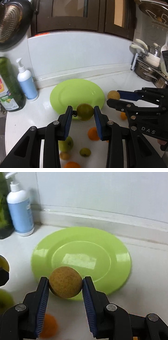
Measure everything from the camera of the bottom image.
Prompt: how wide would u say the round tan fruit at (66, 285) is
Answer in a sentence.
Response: A gripper closing on the round tan fruit at (66, 285) needs an opening of about 1.1 inches.

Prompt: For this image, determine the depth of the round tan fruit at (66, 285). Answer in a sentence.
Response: The round tan fruit at (66, 285) lies at roughly 4.3 inches from the camera.

